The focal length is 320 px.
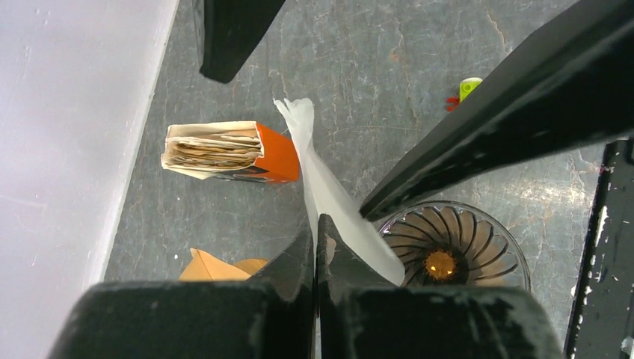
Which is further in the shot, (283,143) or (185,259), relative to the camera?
(185,259)

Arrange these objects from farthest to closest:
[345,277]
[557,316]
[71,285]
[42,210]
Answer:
1. [71,285]
2. [42,210]
3. [557,316]
4. [345,277]

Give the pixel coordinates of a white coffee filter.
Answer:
(329,194)

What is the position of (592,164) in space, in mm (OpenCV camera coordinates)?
(311, -18, 368)

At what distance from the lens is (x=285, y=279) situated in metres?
0.077

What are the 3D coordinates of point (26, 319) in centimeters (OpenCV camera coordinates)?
(-47.9, 22.6, 52.1)

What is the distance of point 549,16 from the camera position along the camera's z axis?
400 millimetres

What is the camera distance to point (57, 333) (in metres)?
0.565

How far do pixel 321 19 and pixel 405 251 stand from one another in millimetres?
397

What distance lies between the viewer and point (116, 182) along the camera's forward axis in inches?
23.73

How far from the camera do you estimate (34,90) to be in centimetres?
46.8

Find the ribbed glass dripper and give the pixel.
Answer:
(448,254)

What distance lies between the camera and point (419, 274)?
0.953 ft

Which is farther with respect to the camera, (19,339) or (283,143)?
(19,339)

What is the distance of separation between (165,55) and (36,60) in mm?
199

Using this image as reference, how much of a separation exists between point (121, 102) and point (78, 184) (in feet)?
0.529

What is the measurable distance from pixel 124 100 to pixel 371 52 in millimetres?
453

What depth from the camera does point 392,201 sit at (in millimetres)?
83

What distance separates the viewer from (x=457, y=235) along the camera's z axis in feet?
0.875
